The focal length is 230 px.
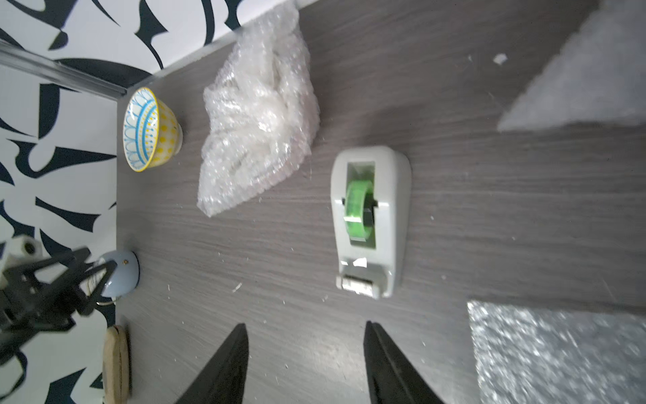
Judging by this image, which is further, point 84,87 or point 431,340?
point 84,87

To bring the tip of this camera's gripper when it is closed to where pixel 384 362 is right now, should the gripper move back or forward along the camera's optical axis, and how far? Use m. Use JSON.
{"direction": "back", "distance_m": 0.019}

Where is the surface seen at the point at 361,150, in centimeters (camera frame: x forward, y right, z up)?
(17.8, 3.7, 3.8)

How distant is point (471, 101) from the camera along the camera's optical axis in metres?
0.179

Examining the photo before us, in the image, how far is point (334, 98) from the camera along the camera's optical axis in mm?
245

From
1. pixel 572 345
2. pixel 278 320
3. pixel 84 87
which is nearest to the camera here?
pixel 572 345

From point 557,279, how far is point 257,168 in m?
0.237

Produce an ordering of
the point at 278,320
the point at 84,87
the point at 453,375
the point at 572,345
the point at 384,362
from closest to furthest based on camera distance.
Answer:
the point at 384,362 < the point at 572,345 < the point at 453,375 < the point at 278,320 < the point at 84,87

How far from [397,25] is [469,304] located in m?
0.236

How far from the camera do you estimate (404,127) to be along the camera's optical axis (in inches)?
8.08

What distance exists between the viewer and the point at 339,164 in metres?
0.188

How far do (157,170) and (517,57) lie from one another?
1.794 ft

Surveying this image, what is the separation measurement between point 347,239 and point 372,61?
0.539 feet

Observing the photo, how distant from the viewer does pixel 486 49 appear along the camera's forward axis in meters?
0.174

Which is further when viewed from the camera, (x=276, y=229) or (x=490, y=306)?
(x=276, y=229)

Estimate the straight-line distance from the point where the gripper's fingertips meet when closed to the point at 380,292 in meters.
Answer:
0.097

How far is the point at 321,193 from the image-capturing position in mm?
252

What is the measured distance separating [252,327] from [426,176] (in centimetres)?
28.0

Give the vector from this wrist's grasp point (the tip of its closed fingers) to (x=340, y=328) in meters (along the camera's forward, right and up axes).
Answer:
(0.144, 0.027, -0.072)

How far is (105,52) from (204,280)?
1.495 ft

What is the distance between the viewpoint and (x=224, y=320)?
1.127 ft

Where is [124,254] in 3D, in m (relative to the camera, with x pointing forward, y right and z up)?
(0.474, -0.396, -0.100)

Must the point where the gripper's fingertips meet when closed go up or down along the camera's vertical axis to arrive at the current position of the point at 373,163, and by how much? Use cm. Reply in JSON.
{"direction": "up", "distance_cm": 7.9}

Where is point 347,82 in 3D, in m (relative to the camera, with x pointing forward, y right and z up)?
(0.237, 0.035, 0.118)

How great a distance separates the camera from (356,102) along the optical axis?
23.1cm

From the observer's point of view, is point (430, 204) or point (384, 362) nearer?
point (384, 362)

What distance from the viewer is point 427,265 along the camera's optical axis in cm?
19.5
